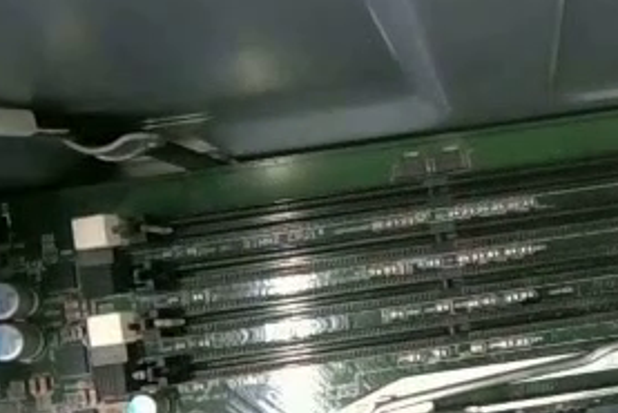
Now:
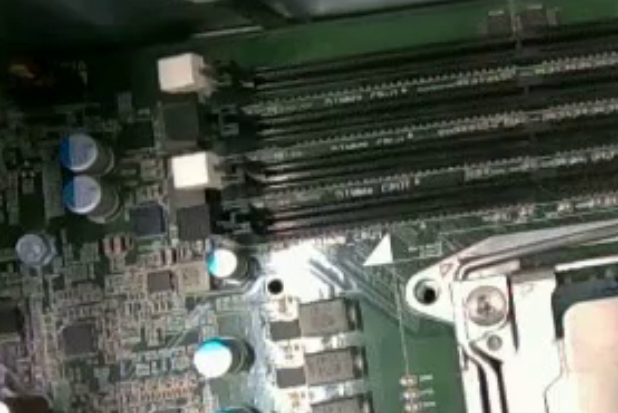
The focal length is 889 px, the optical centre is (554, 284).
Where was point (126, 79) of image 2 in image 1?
[49, 221]
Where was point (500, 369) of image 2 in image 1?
out of view
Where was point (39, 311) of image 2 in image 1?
out of view
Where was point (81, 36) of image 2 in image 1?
[2, 184]
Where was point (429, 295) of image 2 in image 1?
out of view
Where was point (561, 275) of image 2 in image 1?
out of view
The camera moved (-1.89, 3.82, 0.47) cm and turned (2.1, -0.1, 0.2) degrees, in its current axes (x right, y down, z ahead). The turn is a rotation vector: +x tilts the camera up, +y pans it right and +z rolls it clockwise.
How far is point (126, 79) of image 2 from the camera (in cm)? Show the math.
Match in image 1: (49, 221)
Lens distortion: too large to triangulate
Estimated depth ~ 19.2 cm
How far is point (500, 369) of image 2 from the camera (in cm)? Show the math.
Match in image 1: out of view, so can't triangulate
Estimated depth ~ 18.6 cm
